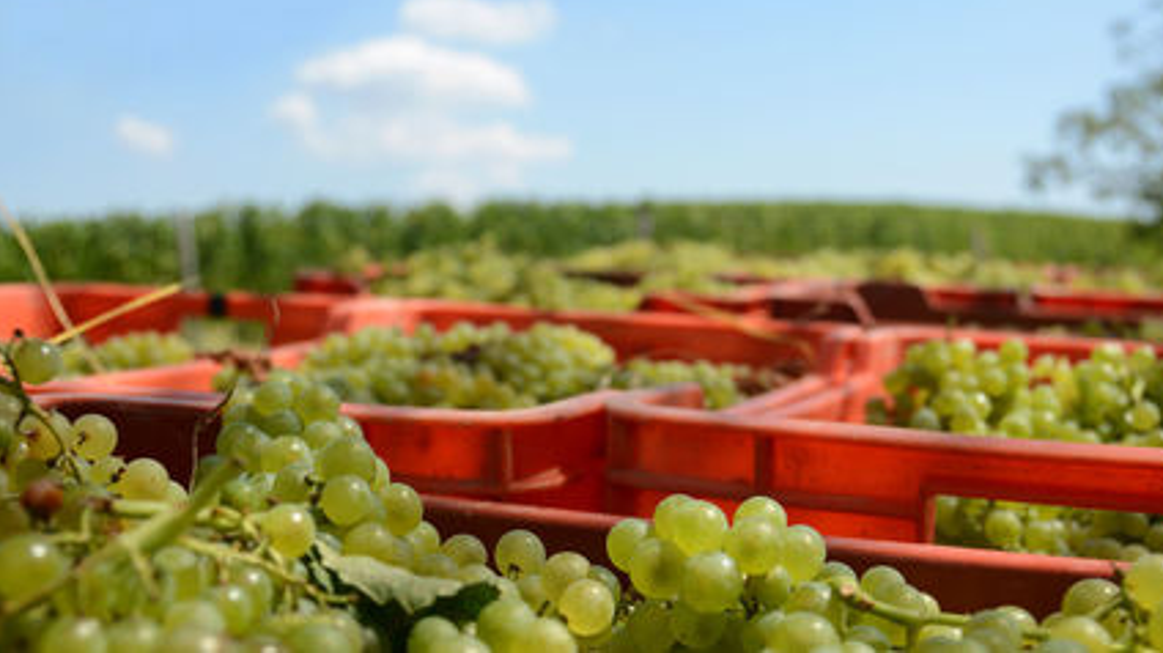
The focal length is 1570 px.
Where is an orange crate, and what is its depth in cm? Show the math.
Location: (552, 426)
Endpoints: (69, 388), (848, 371)
Size in the image = √((848 - 69)² + (388 - 371)²) = 779 px
Actual size ≈ 50.0 cm
Distance = focal length · actual size / size in the image = 1570 · 50.0 / 779 = 100.8 cm
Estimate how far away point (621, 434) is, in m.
1.020
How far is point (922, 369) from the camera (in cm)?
124.2
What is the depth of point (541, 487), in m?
0.993
